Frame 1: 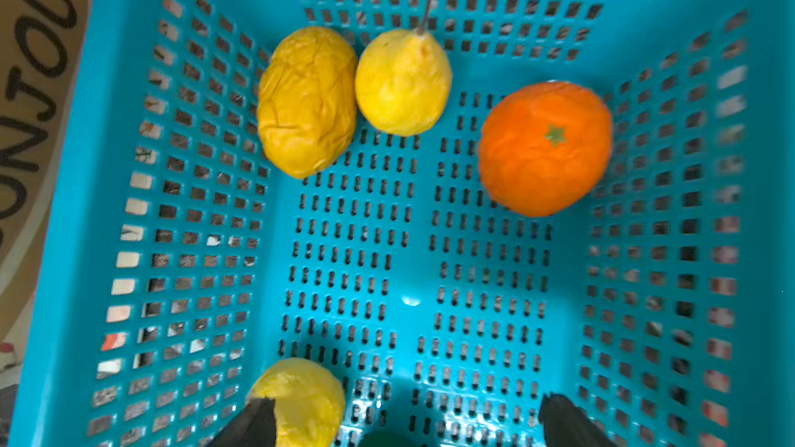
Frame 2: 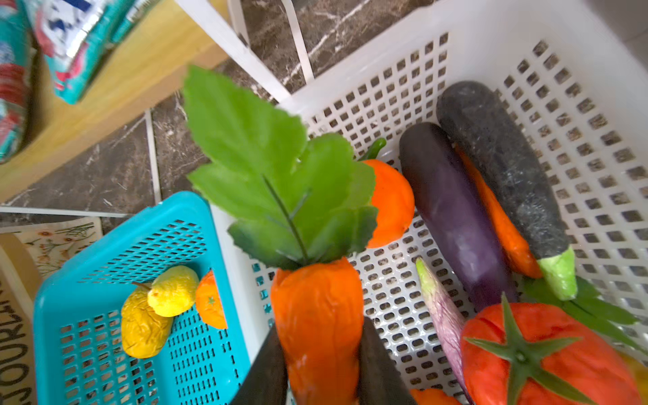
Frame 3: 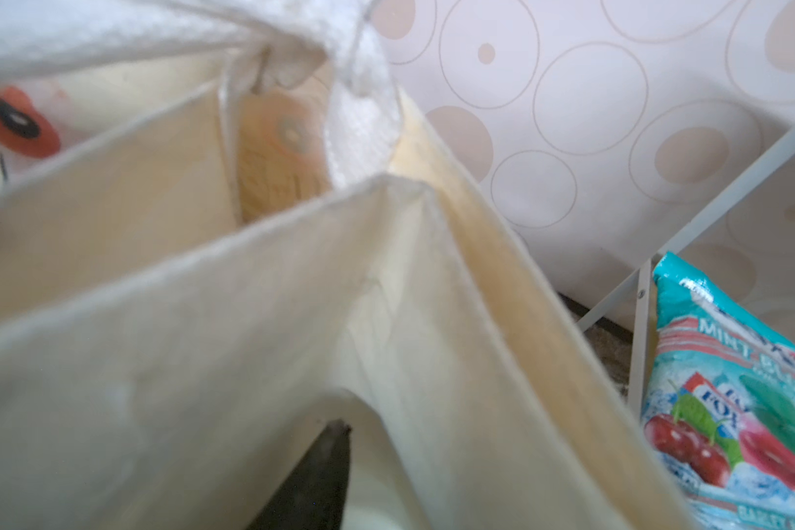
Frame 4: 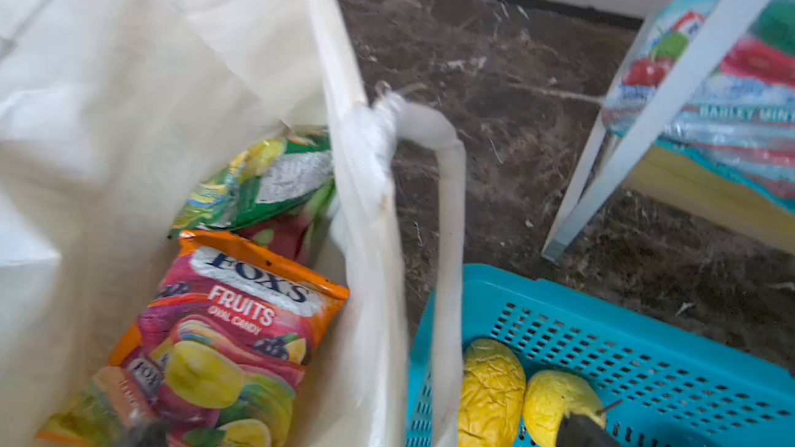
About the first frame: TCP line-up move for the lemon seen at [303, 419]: Left by 5.1 centimeters and down by 6.5 centimeters
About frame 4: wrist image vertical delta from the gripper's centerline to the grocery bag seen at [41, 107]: Up by 2.8 centimeters
